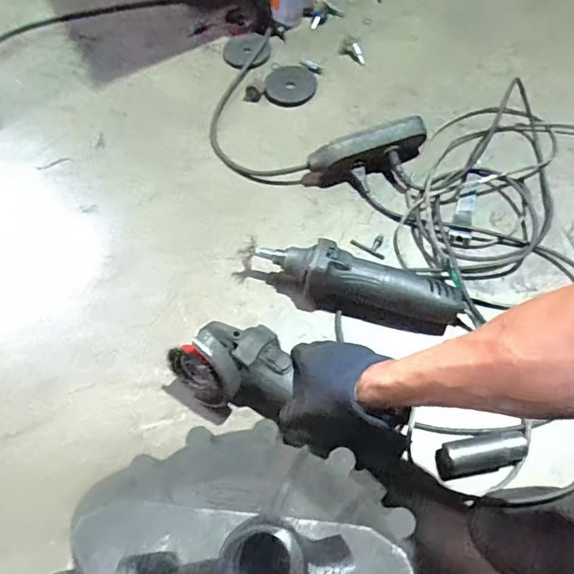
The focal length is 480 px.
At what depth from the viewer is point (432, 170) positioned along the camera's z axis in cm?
73.0

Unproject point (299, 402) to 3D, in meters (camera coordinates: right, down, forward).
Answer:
(0.013, 0.121, 0.503)

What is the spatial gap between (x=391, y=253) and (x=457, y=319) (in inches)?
5.04

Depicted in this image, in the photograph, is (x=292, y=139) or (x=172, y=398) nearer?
(x=172, y=398)

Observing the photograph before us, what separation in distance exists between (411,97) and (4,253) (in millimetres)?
707

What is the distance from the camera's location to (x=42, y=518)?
0.539 metres

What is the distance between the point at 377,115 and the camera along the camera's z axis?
824 millimetres

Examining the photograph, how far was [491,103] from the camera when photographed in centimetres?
79.0

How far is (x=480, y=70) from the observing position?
32.92 inches

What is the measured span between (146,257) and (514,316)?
20.31 inches

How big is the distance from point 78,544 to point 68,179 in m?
0.574

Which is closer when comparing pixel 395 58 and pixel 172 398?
pixel 172 398

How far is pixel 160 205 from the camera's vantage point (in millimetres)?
746

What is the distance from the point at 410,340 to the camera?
2.065ft

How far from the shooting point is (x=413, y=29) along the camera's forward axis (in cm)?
93.1

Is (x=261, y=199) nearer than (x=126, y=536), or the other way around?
(x=126, y=536)

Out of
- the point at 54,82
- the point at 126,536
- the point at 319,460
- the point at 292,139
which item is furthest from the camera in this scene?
the point at 54,82

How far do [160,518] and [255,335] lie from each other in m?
0.233

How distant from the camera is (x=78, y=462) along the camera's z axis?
1.847 feet

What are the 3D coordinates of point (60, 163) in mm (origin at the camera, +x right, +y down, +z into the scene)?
(-373, -204, 788)

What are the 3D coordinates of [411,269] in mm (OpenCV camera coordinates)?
(172, -25, 663)

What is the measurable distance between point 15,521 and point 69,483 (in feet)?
0.218

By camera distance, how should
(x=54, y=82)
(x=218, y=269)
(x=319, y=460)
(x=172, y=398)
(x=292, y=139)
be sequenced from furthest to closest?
1. (x=54, y=82)
2. (x=292, y=139)
3. (x=218, y=269)
4. (x=172, y=398)
5. (x=319, y=460)
